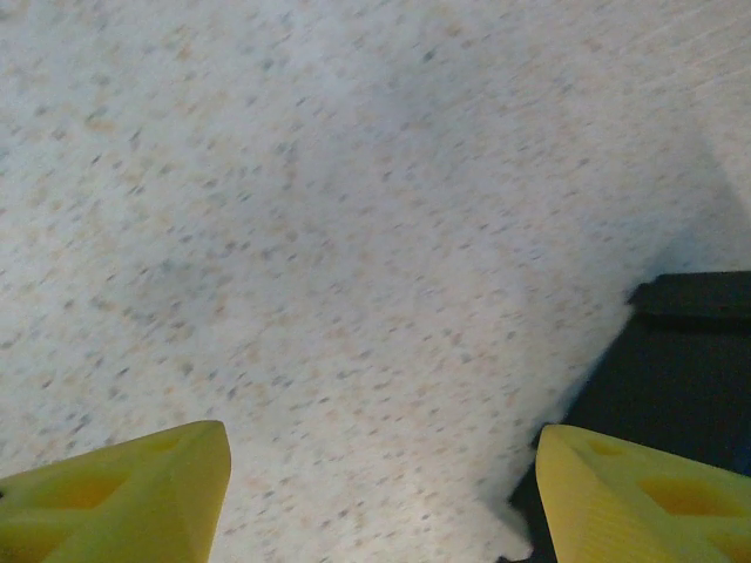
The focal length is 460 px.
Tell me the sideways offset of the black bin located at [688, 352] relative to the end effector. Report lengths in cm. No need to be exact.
Right 13 cm
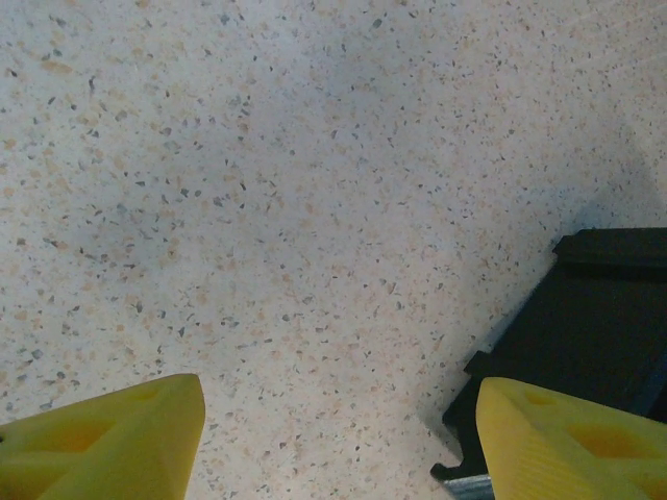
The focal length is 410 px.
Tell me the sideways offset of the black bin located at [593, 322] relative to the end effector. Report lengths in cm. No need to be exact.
Right 12 cm
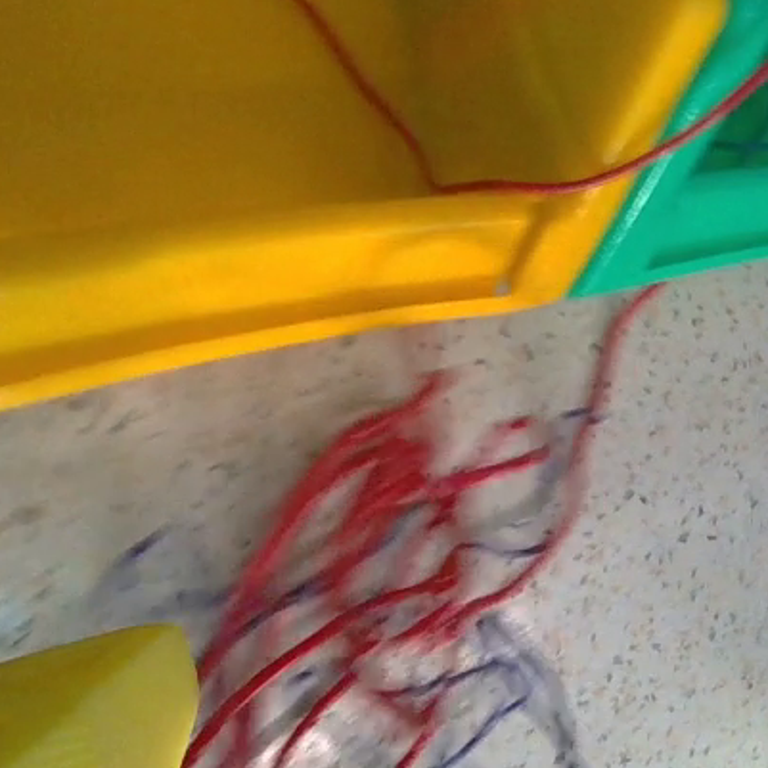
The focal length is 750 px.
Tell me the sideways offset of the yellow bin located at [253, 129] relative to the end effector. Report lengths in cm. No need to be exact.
Left 5 cm
